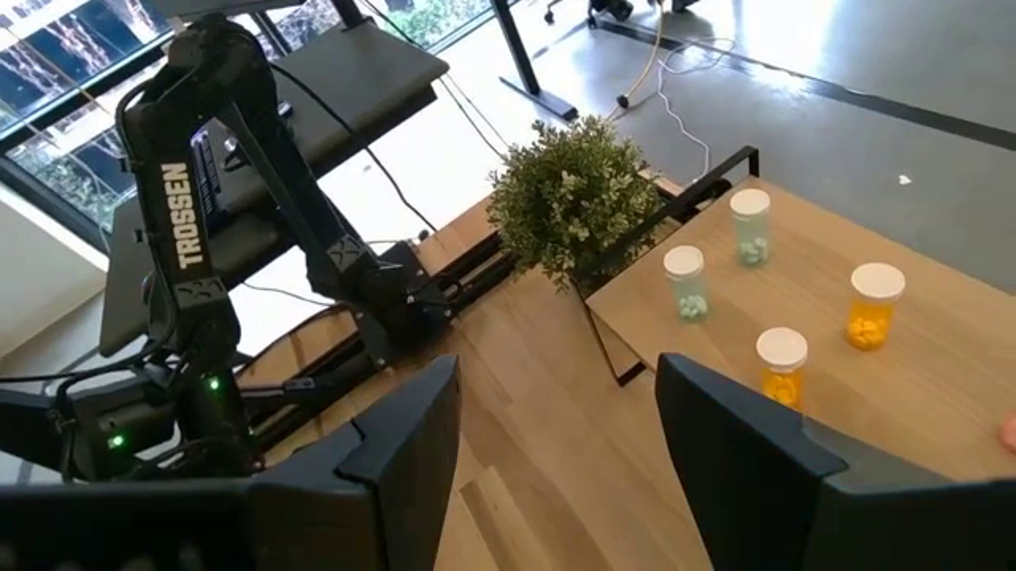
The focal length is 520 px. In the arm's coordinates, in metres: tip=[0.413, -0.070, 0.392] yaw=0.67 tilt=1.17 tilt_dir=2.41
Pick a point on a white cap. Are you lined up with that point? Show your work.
White cap: pixel (781, 346)
Where the gripper would land, going straight down: below the image
Offset right in the image ≈ 0.077 m
Offset up in the image ≈ 0.118 m
Image right, in the arm's axes = (cos(yaw), sin(yaw)) = (cos(0.67), sin(0.67)) = (0.784, 0.621)
Image up, in the arm's axes = (-sin(yaw), cos(yaw)) = (-0.621, 0.784)
Move = offset right * image right + offset up * image up = 0.077 * (0.784, 0.621) + 0.118 * (-0.621, 0.784) = (-0.013, 0.140) m
New position = tip + move = (0.413, -0.070) + (-0.013, 0.140) = (0.400, 0.070) m
Distance to move = sqrt((-0.013)^2 + 0.140^2) = 0.141 m
Lined up (within 0.02 m)? 0.141 >= 0.02, so no
